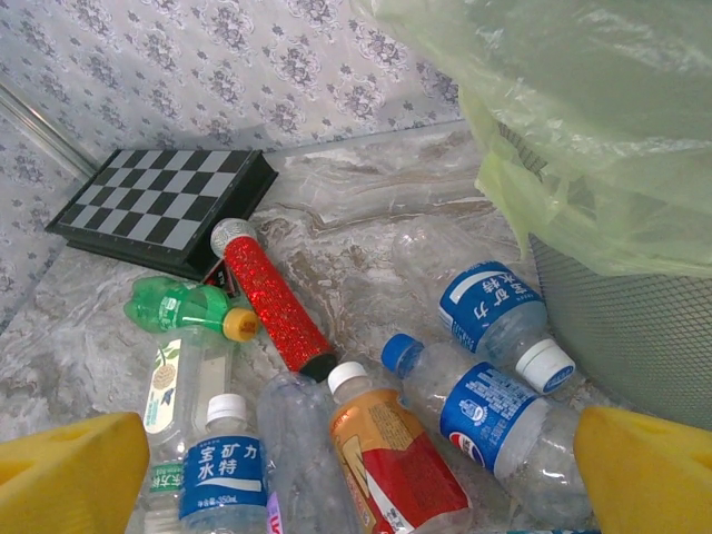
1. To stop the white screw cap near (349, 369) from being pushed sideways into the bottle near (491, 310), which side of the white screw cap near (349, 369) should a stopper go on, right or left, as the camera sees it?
Right.
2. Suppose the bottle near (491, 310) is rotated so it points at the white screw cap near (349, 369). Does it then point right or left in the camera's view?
Left.
